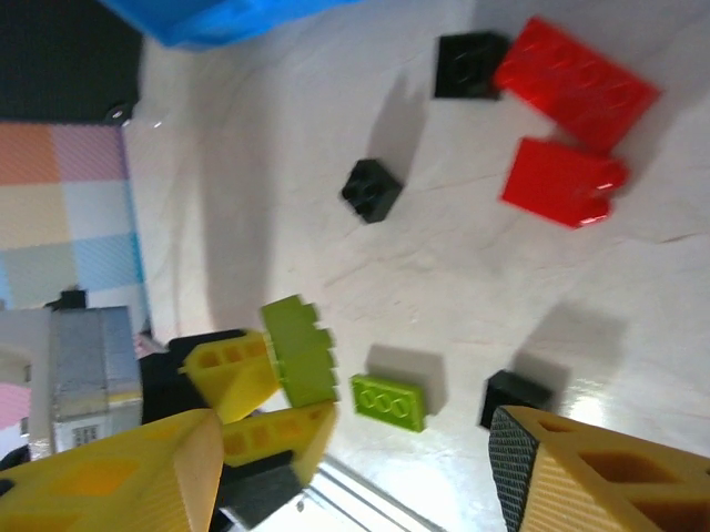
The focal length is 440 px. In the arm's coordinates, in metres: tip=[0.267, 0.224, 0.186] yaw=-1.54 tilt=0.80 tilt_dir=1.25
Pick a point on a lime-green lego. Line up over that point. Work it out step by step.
Lime-green lego: pixel (395, 403)
Where the gripper would land: (601, 283)
Error right in the image ~ -0.123 m
Error up in the image ~ -0.110 m
Image right, in the arm's axes = (cos(yaw), sin(yaw)) = (cos(-1.54), sin(-1.54)) = (0.031, -1.000)
Image up, in the arm's axes = (-sin(yaw), cos(yaw)) = (1.000, 0.031)
Move = error right * image right + error up * image up = -0.123 * (0.031, -1.000) + (-0.110) * (1.000, 0.031) = (-0.114, 0.120) m
New position = tip + move = (0.267, 0.224) + (-0.114, 0.120) = (0.153, 0.344) m
Distance to move = sqrt((-0.114)**2 + 0.120**2) = 0.166 m
Lined up already (within 0.02 m)? 0.166 >= 0.02, so no
